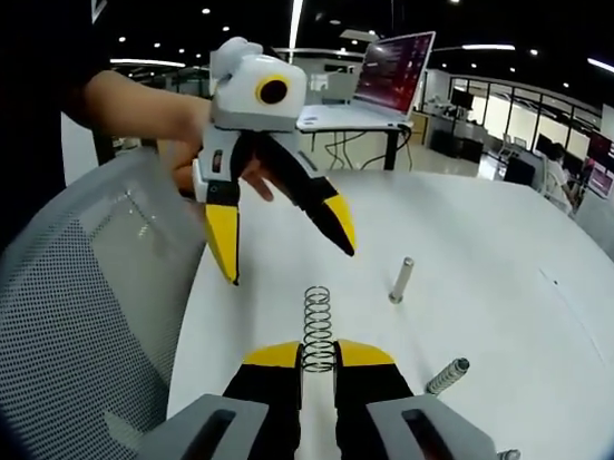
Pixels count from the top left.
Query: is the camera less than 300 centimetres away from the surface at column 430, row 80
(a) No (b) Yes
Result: a
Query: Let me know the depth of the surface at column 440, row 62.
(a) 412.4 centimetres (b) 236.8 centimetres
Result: a
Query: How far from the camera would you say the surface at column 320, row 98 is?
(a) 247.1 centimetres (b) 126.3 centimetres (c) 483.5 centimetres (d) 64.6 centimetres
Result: c
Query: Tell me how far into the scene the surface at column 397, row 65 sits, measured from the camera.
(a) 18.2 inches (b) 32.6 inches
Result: a
